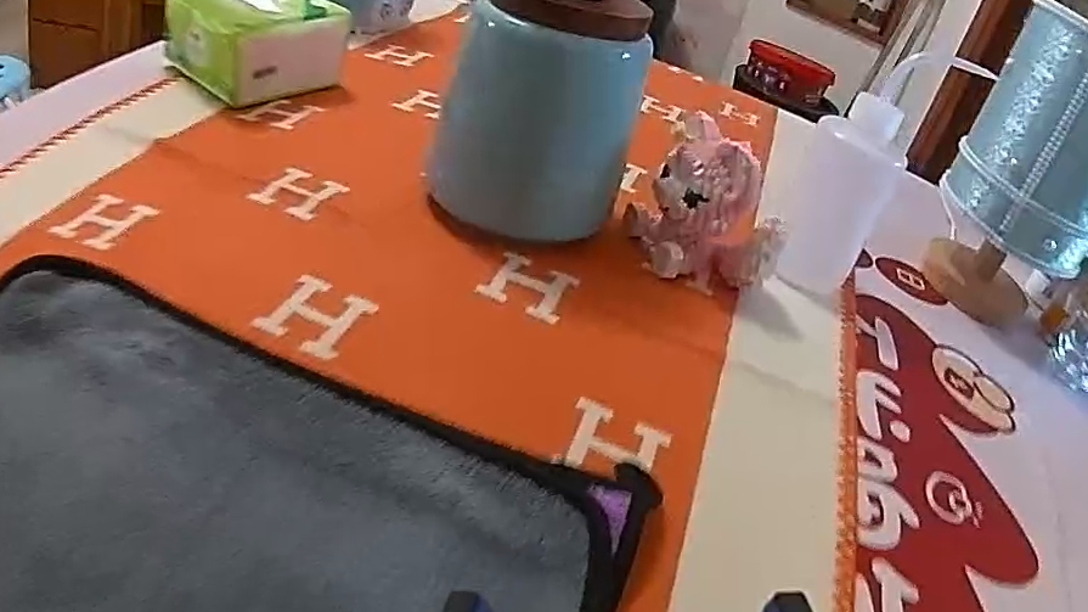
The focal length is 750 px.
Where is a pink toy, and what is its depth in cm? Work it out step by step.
Location: (706, 185)
Opposite edges: (654, 177), (777, 254)
Span in pixels = sqrt((777 - 654)**2 + (254 - 177)**2) = 145 px
Actual span ~ 8.6 cm
Distance = focal length * actual span / span in pixels = 750 * 8.6 / 145 = 44.5 cm
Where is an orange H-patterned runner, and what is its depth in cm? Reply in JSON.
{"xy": [410, 312], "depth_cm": 34.6}
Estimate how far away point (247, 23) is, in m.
0.42
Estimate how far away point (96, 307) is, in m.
0.27
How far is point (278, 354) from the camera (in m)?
0.28
